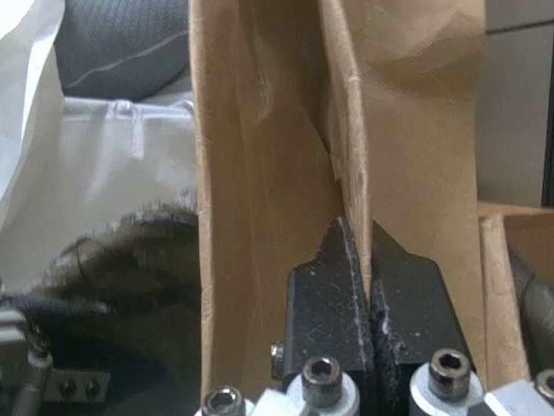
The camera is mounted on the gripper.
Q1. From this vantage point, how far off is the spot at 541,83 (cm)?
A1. 56.4 centimeters

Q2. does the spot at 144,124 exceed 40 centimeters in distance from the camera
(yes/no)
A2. yes

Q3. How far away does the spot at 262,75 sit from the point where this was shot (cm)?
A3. 18.4 centimeters

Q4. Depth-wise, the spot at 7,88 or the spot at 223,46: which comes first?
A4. the spot at 223,46

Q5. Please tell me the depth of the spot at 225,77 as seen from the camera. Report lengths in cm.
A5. 17.0 centimeters

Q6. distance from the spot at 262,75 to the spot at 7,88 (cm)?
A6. 37.1 centimeters

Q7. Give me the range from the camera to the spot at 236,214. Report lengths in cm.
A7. 16.9 centimeters

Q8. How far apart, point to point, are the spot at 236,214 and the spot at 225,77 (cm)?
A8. 3.5 centimeters

